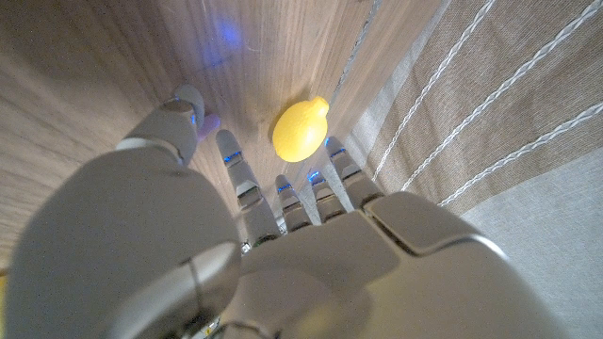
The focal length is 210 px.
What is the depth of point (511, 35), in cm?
33.6
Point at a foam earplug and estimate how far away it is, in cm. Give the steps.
Location: (300, 130)
Endpoints: (278, 156), (326, 101)
Size in the image = √((326 - 278)² + (156 - 101)²) = 73 px
Actual size ≈ 8.0 cm
Depth = focal length × actual size / size in the image = 210 × 8.0 / 73 = 23.0 cm
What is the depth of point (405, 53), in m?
0.455
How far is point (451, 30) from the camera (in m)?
0.387
